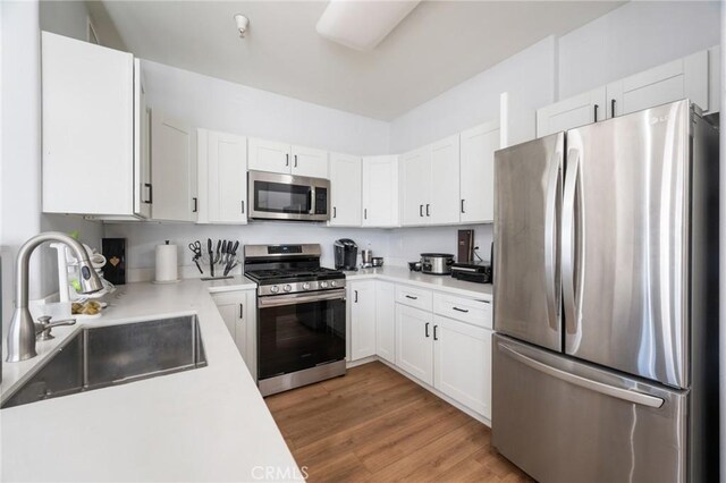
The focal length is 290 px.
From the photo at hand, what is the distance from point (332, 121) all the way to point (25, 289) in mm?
3116

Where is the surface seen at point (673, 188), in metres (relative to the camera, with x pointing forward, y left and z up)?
(1.06, -1.12, 0.19)

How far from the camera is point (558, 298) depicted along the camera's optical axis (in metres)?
1.35

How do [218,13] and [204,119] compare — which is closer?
[218,13]

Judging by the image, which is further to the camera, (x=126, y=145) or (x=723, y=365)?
(x=126, y=145)

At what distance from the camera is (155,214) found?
2029 mm

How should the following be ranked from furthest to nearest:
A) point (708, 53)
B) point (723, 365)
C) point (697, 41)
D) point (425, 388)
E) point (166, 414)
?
point (425, 388), point (697, 41), point (708, 53), point (723, 365), point (166, 414)

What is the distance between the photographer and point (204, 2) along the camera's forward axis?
186 centimetres

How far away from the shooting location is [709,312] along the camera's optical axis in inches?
45.4

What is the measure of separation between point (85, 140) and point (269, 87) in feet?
6.35

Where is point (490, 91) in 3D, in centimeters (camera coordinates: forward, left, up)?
(267, -117, 138)

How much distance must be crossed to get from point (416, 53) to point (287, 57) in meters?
1.07

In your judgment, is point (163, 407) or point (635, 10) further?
point (635, 10)

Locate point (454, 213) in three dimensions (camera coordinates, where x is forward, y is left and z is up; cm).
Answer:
(258, -81, 25)

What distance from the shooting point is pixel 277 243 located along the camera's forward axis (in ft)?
9.94

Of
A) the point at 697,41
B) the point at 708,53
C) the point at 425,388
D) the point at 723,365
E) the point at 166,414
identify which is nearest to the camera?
the point at 166,414

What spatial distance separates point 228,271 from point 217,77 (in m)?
1.83

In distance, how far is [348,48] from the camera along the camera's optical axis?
233 centimetres

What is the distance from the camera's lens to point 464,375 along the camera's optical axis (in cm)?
208

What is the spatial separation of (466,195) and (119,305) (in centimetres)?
247

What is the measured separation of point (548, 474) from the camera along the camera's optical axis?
4.63 ft

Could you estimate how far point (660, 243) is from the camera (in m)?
1.08

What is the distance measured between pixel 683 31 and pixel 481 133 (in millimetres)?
1180
